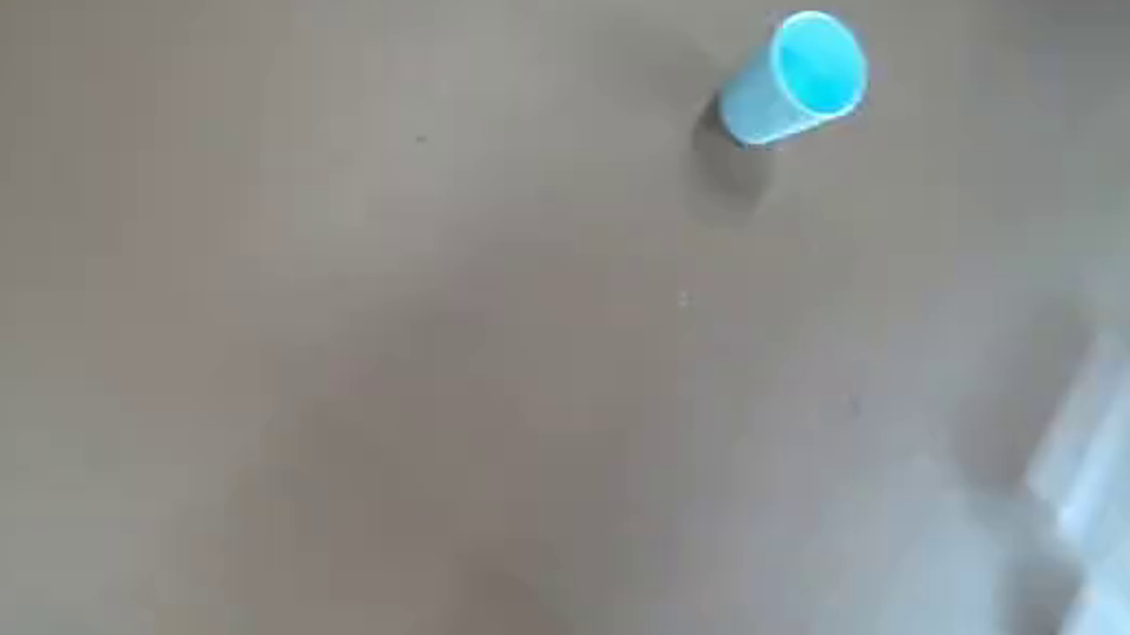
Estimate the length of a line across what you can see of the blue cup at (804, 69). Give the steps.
Physical size ≈ 10.4 cm
Opposite edges: (719, 104), (859, 48)
Size in pixels = √((859 - 719)² + (104 - 48)²) = 151 px
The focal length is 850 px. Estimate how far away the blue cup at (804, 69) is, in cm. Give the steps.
Depth = focal length × physical size / size in pixels = 850 × 10.4 / 151 = 58.5 cm
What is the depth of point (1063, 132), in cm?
80.1
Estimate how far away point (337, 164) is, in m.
0.561
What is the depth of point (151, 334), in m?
0.510
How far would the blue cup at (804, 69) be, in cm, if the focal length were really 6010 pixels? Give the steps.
Depth = focal length × physical size / size in pixels = 6010 × 10.4 / 151 = 413.9 cm
